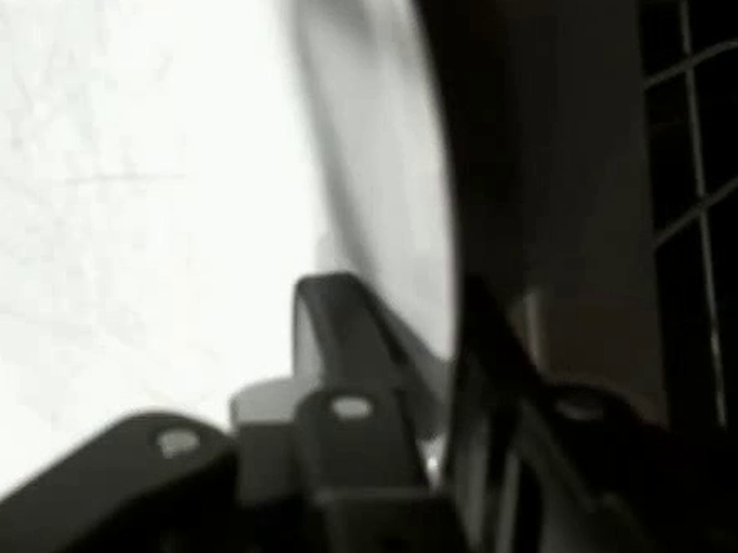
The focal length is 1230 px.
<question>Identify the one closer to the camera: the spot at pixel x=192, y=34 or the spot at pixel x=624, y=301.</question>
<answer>spot at pixel x=192, y=34</answer>
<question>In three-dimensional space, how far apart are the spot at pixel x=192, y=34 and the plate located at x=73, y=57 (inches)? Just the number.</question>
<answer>1.2</answer>
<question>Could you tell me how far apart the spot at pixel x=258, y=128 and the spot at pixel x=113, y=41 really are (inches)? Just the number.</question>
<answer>1.3</answer>
